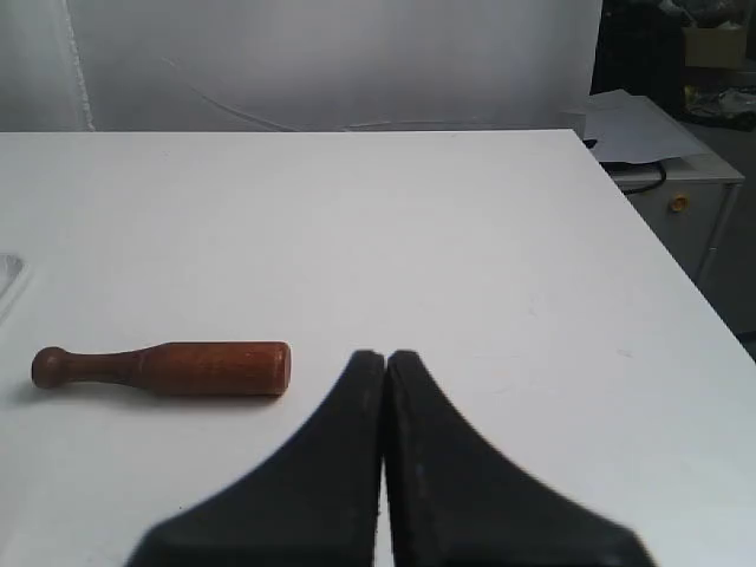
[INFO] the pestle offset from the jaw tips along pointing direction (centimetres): 19
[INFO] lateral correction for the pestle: left
